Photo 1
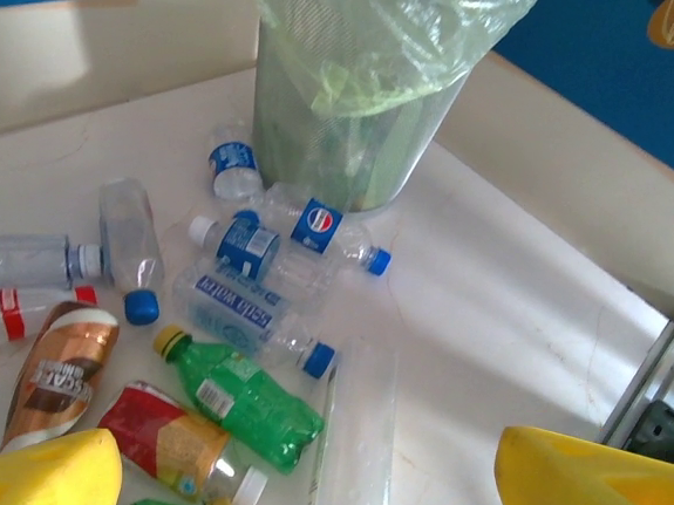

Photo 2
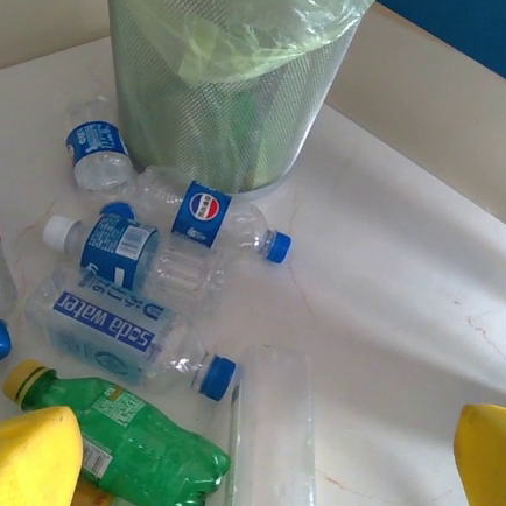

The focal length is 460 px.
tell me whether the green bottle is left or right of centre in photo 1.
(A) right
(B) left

(B)

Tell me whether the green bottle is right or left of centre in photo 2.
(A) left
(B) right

(A)

